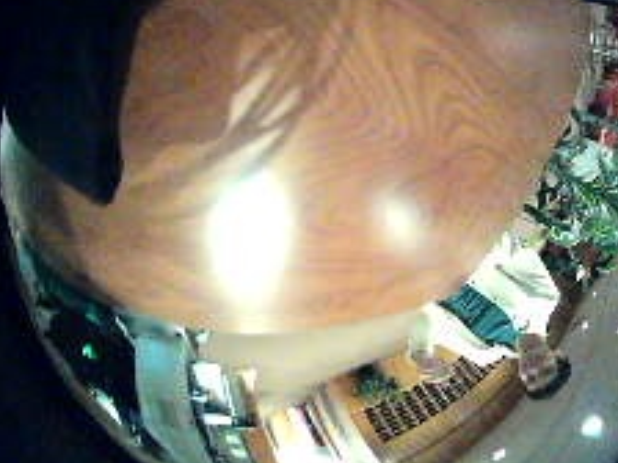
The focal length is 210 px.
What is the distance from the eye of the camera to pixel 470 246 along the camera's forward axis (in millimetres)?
242

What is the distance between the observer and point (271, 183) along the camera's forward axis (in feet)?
0.388

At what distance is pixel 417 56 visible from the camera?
0.247 feet

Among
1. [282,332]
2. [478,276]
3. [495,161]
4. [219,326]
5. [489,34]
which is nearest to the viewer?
[489,34]

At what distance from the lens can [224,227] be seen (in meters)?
0.134

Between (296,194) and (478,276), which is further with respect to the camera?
(478,276)

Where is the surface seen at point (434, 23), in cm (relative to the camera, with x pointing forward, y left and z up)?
(6.0, -6.4, 11.3)

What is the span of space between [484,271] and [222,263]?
0.776 m

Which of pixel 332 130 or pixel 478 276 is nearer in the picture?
pixel 332 130

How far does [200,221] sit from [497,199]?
0.307 metres

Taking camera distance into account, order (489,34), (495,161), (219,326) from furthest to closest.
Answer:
(219,326) → (495,161) → (489,34)

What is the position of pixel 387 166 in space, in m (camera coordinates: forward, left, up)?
(0.124, -0.051, 0.041)

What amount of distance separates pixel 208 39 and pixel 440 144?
0.156 m

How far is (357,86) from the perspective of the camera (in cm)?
8.6

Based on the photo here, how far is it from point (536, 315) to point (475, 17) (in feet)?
2.945

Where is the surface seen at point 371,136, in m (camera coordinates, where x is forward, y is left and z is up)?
(0.107, -0.035, 0.054)

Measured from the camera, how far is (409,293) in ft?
0.887

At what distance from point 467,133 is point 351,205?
0.110 meters

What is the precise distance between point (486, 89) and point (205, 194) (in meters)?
0.209

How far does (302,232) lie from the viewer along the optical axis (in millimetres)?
148

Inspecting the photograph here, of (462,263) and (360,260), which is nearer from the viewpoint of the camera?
(360,260)

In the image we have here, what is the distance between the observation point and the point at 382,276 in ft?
0.711

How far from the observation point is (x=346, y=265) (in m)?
0.186
